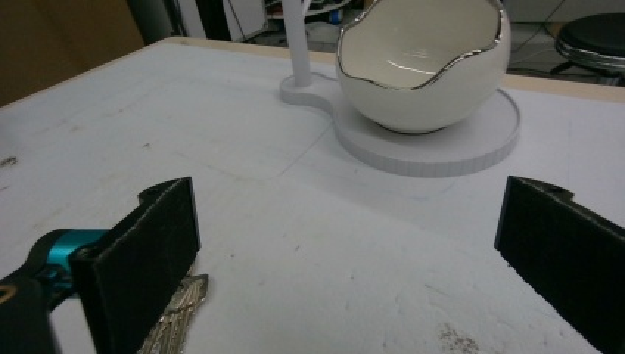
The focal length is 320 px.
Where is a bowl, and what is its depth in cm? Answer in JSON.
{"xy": [423, 47], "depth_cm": 29.9}
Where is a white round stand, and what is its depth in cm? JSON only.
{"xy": [460, 149], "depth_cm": 25.9}
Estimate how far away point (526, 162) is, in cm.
25.7
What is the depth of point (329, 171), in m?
0.28
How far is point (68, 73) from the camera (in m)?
1.62
